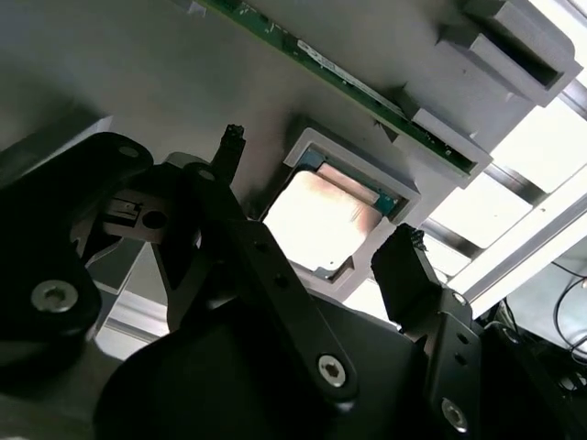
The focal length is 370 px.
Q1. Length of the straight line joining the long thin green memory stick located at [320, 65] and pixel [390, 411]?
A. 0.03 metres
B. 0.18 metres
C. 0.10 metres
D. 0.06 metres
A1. C. 0.10 metres

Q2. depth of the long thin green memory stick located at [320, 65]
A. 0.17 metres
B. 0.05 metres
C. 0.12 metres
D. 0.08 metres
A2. C. 0.12 metres

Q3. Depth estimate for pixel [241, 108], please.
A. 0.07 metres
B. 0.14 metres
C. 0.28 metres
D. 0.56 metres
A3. B. 0.14 metres

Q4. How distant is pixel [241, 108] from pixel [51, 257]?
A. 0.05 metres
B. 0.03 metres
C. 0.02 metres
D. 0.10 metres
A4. D. 0.10 metres

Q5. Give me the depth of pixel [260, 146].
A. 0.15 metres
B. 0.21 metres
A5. A. 0.15 metres

